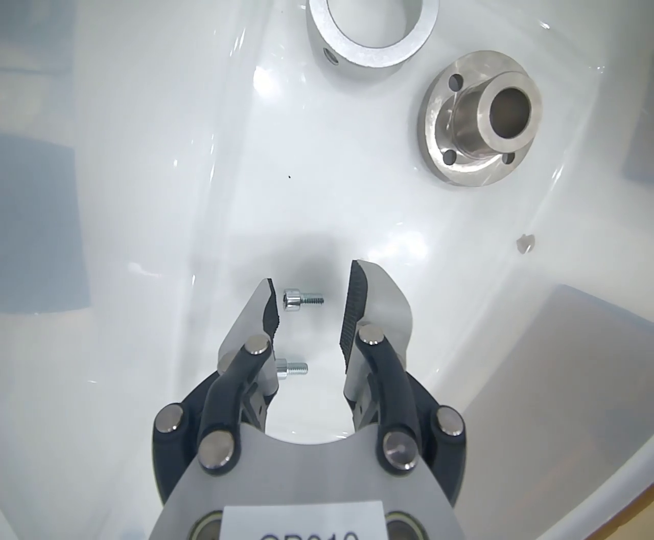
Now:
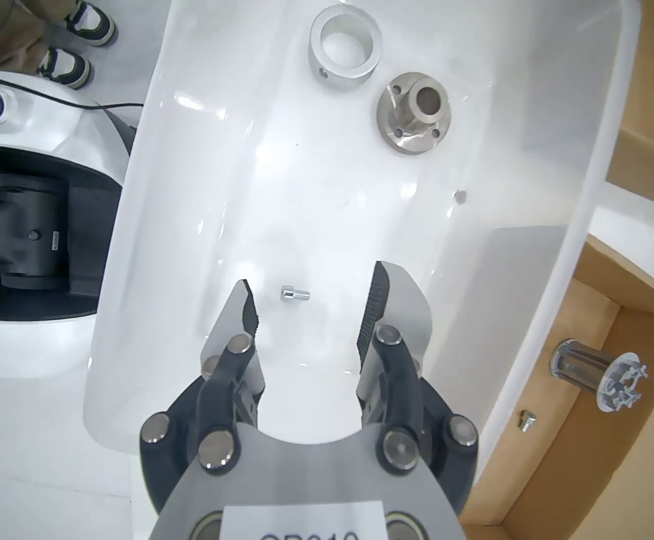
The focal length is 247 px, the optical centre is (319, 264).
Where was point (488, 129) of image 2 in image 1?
[584, 142]
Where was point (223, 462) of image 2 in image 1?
on the gripper
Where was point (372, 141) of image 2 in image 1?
[407, 166]
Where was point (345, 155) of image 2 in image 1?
[363, 187]
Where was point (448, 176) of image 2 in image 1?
[514, 214]
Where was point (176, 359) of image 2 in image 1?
hidden
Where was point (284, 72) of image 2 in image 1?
[269, 55]
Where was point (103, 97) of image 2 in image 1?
hidden
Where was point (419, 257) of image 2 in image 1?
[454, 319]
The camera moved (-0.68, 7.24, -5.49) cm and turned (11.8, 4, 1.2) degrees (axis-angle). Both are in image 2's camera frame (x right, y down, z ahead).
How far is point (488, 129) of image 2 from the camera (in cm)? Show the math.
In image 1: (584, 142)
Lens distortion: too large to triangulate
Estimated depth ≈ 20.0 cm
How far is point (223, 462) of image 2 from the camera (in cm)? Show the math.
In image 1: it moves with the camera, so can't triangulate
Estimated depth ≈ 5.4 cm
